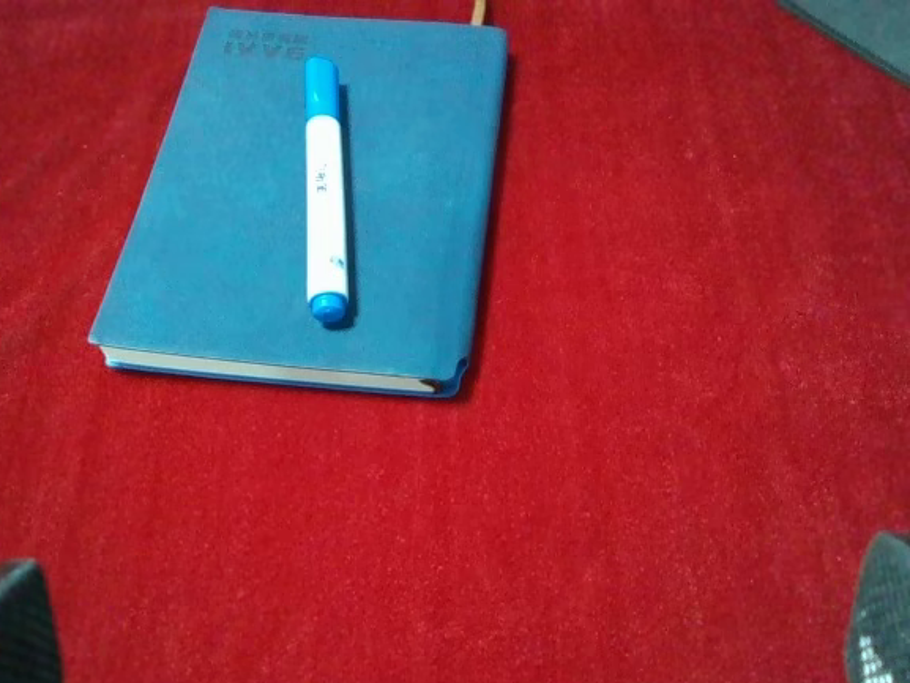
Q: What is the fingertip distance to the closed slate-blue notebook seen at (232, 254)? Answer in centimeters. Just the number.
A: 30.3
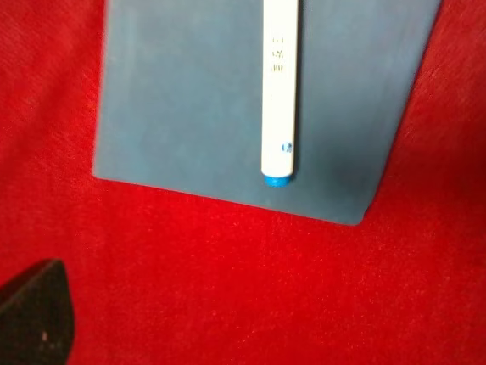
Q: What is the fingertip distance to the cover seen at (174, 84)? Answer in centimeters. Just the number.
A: 16.1
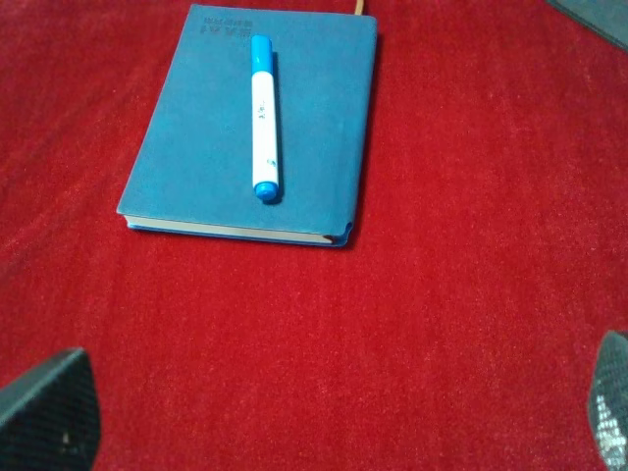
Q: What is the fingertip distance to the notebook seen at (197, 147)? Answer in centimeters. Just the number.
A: 31.2
